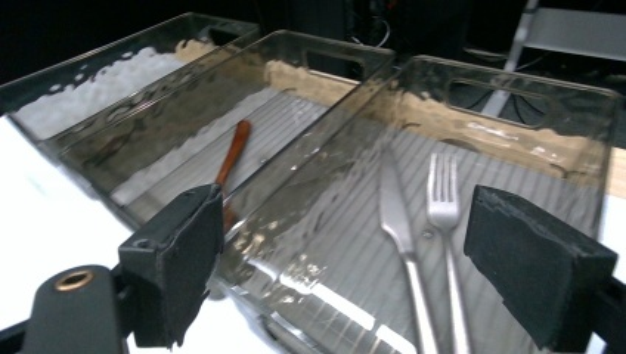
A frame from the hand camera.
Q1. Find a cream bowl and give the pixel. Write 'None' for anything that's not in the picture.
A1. None

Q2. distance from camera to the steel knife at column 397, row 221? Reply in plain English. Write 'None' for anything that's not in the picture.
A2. About 25.4 cm from the camera.

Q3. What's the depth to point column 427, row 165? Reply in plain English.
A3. 29.7 cm from the camera.

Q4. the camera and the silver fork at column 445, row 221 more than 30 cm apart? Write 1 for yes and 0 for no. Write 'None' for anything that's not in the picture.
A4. 0

